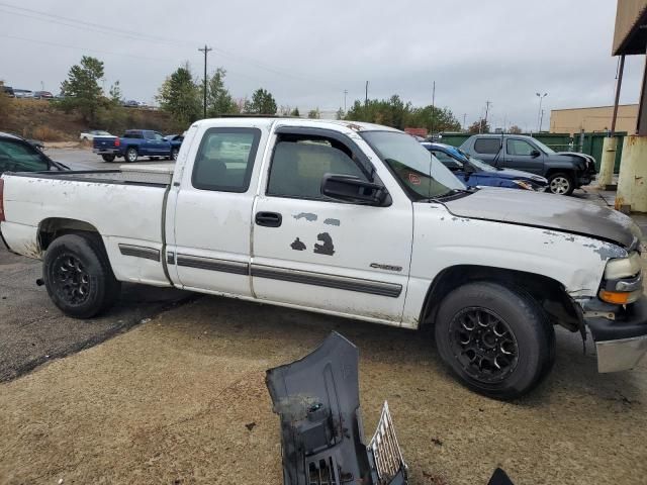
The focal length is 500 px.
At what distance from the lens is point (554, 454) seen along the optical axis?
271cm

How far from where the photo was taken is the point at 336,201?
343cm

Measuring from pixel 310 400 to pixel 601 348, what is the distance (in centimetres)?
170

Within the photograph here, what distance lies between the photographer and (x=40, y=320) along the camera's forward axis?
4461 millimetres

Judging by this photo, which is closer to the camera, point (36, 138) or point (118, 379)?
point (118, 379)

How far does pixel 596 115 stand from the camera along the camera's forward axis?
68062 mm

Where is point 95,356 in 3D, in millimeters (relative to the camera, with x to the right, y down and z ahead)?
(-1717, 857, 3771)

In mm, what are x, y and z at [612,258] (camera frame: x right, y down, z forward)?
(1633, 89, 2832)

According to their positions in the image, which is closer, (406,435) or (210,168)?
(406,435)

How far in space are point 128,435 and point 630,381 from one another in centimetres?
334

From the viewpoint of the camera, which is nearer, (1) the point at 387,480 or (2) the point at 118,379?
(1) the point at 387,480

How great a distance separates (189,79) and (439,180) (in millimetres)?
58127

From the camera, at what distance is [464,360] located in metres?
3.25

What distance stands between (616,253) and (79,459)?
314cm

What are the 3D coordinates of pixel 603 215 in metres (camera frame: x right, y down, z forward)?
(1.84, -0.18, 3.30)

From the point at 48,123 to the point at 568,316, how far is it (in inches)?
2480

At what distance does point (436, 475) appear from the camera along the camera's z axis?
253 cm

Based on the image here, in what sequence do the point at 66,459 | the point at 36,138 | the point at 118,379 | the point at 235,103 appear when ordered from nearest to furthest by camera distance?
the point at 66,459, the point at 118,379, the point at 36,138, the point at 235,103

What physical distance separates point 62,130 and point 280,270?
198 ft

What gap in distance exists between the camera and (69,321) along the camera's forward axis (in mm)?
4457

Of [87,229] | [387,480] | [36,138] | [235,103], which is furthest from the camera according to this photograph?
[235,103]

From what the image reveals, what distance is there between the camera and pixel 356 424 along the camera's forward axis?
7.75ft

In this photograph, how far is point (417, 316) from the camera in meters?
3.34
